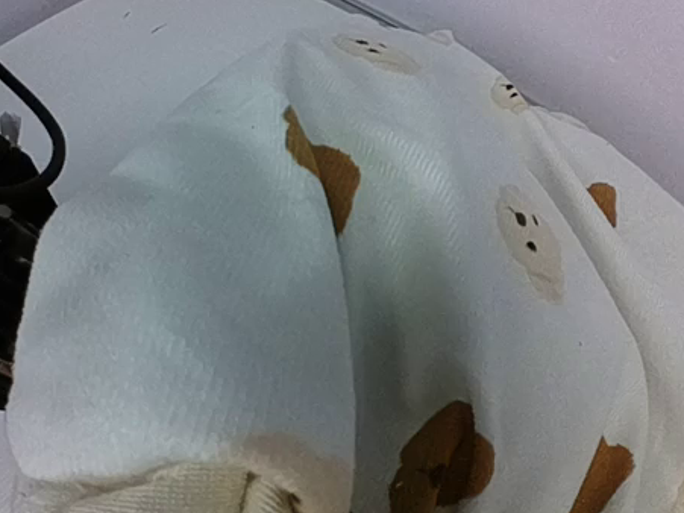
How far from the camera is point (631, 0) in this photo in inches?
16.38

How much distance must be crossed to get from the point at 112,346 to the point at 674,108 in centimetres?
56.3

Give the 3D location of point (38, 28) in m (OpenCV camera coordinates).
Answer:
(-0.396, -0.305, 0.562)

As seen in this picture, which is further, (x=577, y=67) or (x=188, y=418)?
(x=577, y=67)

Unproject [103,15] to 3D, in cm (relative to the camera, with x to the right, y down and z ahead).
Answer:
(-30.6, -31.5, 58.1)

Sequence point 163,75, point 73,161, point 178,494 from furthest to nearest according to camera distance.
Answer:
1. point 163,75
2. point 73,161
3. point 178,494

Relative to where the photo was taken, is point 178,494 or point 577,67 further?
point 577,67

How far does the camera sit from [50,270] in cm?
7.9

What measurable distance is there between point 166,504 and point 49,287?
41 millimetres

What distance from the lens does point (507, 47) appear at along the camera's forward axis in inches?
21.78

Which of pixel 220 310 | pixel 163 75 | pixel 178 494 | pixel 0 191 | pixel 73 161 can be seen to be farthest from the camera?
pixel 163 75

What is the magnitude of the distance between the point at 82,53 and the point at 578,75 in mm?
568

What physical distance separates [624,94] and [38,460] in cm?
58.3

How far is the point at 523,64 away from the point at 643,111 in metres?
0.149

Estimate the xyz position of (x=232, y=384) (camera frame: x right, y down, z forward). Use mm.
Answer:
(-15, 18, 72)

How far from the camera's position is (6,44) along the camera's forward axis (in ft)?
1.782

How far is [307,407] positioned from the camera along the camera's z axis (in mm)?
77

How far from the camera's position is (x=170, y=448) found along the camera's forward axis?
6.2 centimetres

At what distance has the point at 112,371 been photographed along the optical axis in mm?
67

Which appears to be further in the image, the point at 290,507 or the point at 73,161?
the point at 73,161

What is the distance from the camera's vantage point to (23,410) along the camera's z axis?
6.5cm

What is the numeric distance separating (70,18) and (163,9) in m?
0.129

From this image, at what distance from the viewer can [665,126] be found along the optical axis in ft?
1.546
